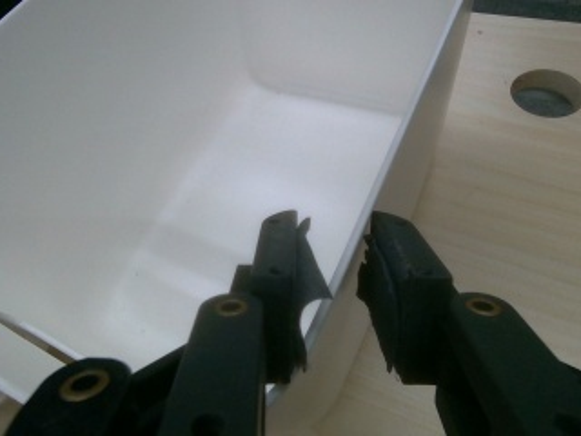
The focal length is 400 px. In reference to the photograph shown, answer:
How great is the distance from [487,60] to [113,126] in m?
0.28

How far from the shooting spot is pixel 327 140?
29.3 centimetres

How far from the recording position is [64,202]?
239mm

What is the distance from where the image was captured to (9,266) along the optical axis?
0.726ft

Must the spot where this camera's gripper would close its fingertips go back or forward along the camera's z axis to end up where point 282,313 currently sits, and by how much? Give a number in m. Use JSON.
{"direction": "back", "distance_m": 0.037}

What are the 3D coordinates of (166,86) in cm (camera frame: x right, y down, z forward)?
(-8.7, -9.2, 27.6)

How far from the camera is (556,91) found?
302 mm

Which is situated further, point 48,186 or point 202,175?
point 202,175

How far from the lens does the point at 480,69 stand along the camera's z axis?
0.31 meters

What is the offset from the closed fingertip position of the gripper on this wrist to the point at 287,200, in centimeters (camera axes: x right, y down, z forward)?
(-1.2, -1.8, 16.2)

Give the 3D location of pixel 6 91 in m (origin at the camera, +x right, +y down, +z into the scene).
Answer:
(-0.144, -0.064, 0.201)

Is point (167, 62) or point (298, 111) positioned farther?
point (298, 111)

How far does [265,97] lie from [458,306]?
28.5 centimetres

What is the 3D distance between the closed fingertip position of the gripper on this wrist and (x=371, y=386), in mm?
133

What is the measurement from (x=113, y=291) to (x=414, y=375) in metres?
0.23

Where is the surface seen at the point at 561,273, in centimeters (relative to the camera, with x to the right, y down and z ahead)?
(15.6, 3.2, 22.2)

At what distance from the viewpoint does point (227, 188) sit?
0.941 feet

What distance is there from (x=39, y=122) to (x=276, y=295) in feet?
0.68

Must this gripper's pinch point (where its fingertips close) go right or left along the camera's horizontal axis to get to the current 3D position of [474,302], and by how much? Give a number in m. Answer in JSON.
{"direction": "right", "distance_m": 0.022}

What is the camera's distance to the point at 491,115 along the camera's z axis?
0.28m

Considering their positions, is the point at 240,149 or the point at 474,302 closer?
the point at 474,302

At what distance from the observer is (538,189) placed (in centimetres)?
25.0

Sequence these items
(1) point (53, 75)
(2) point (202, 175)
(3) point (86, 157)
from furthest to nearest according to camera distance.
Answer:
(2) point (202, 175)
(3) point (86, 157)
(1) point (53, 75)

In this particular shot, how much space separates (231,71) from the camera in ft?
1.03

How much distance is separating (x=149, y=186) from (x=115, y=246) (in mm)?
48

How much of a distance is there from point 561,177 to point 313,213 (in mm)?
163

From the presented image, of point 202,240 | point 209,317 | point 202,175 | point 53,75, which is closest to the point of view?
point 209,317
